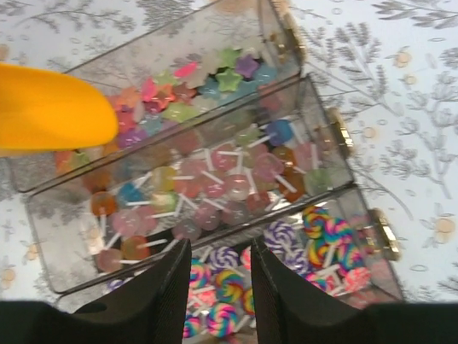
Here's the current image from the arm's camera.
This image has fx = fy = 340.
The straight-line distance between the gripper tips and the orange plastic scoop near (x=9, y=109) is 17.0 centimetres.
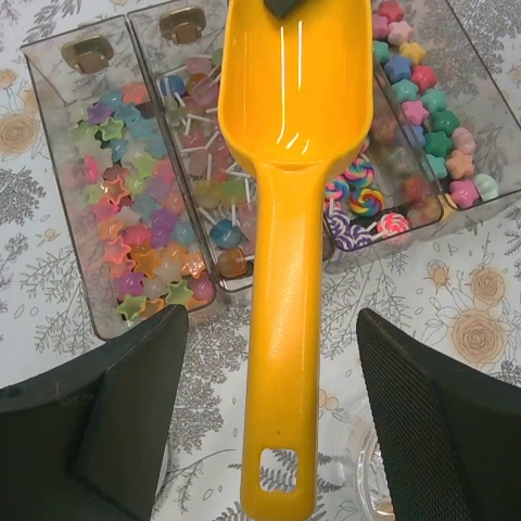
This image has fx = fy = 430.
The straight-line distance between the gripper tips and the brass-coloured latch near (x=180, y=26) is 29.1 centimetres.
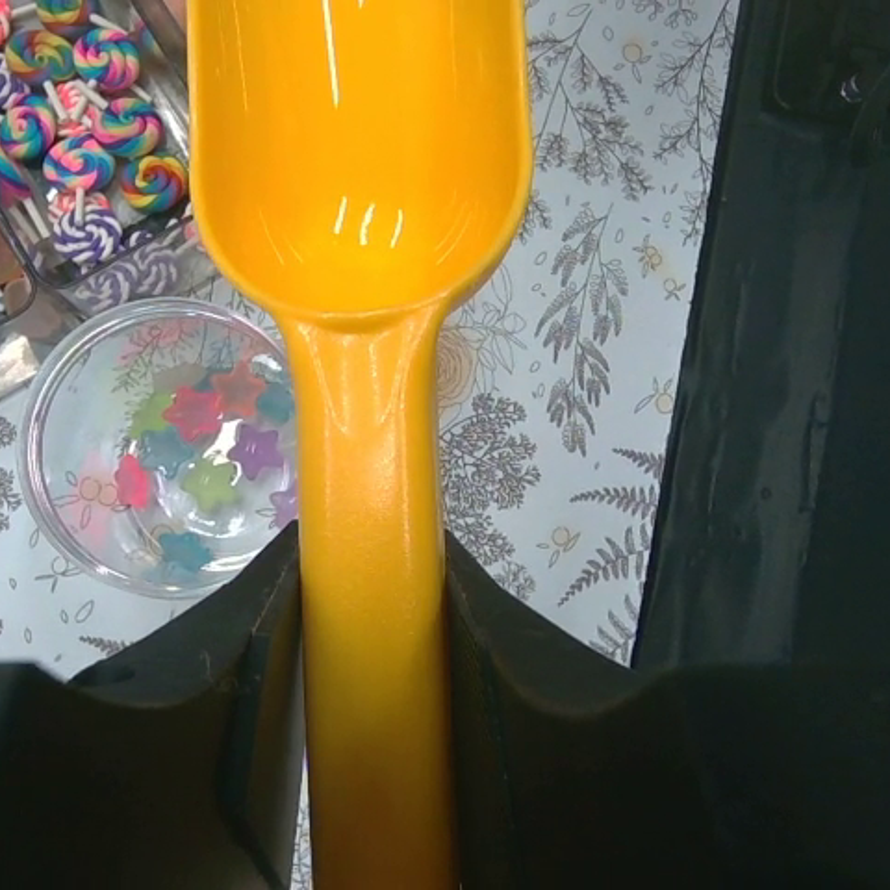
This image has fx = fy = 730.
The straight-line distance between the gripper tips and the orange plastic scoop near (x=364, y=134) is 8.1 centimetres.
